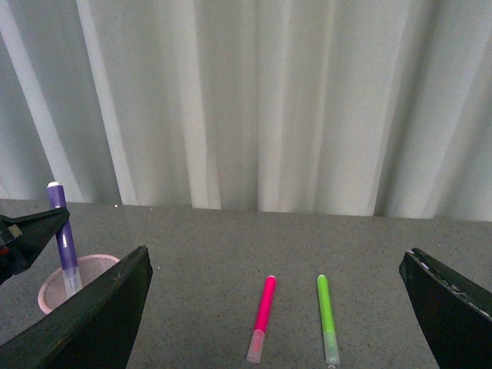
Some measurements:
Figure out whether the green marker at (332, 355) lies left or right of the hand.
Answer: right
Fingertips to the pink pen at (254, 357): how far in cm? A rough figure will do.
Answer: 31
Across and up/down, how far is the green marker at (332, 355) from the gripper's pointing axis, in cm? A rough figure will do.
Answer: 9 to the right, 28 down
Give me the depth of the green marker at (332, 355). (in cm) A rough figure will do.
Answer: 36
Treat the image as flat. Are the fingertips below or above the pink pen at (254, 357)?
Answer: above
